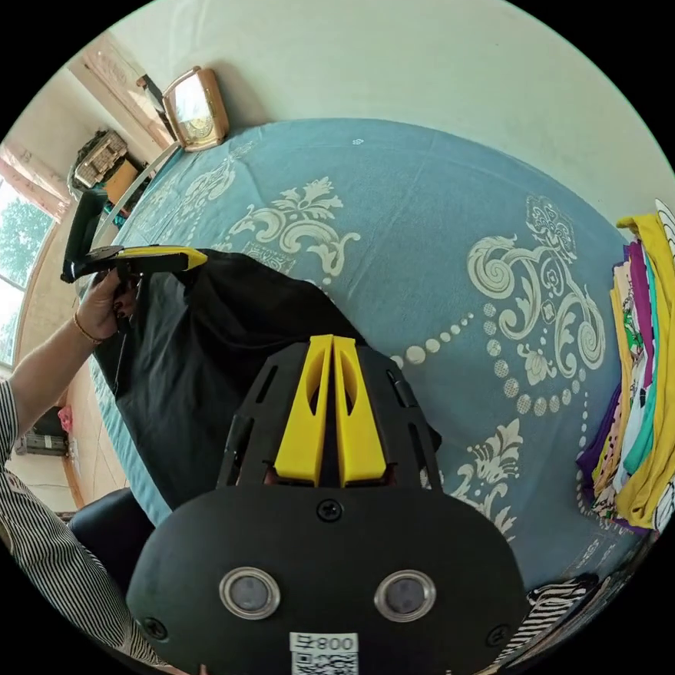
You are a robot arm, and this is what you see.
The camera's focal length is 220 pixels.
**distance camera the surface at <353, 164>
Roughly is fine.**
Roughly 0.31 m.

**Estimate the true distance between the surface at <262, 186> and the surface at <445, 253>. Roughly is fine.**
Best guess: 0.36 m.

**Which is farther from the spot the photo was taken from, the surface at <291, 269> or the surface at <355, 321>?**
The surface at <291, 269>, I'd say.

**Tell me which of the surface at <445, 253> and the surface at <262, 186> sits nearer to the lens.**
The surface at <445, 253>, I think.

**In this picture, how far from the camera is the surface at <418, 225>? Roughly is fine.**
Maybe 0.25 m.

